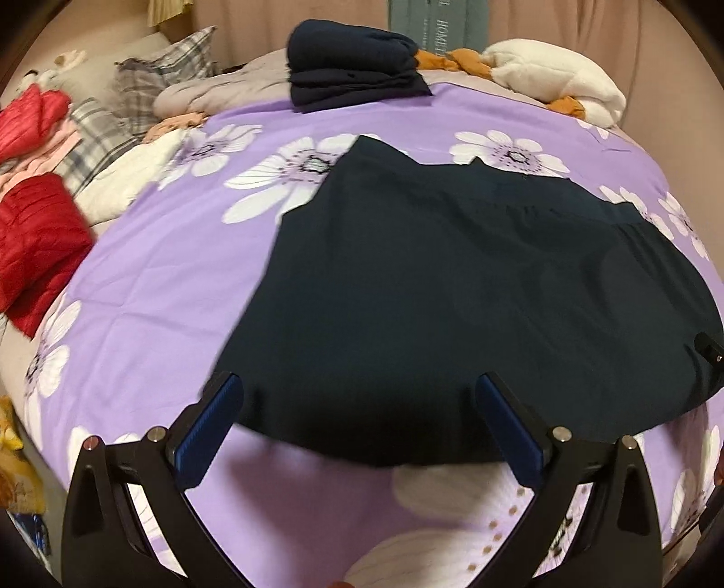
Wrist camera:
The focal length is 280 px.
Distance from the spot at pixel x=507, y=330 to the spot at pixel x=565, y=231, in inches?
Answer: Approximately 6.6in
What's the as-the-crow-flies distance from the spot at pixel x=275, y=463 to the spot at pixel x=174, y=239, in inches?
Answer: Approximately 10.8in
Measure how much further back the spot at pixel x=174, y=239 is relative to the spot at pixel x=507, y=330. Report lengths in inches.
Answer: Approximately 4.5in
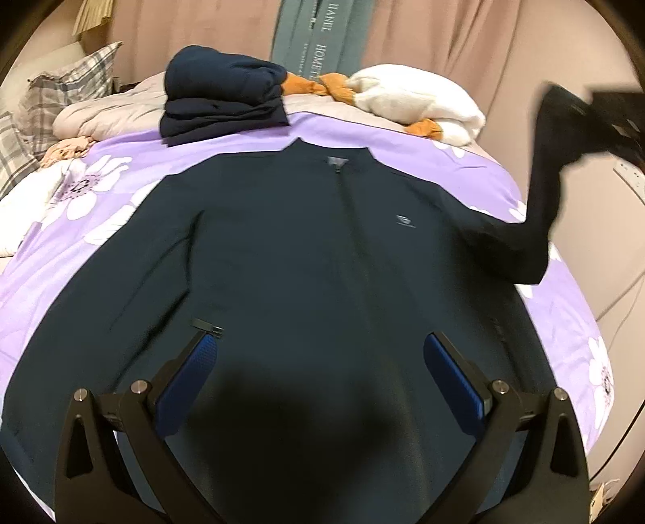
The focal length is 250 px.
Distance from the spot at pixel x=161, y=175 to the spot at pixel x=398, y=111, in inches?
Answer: Approximately 27.3in
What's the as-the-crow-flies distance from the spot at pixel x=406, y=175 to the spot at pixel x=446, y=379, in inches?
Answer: Approximately 19.6in
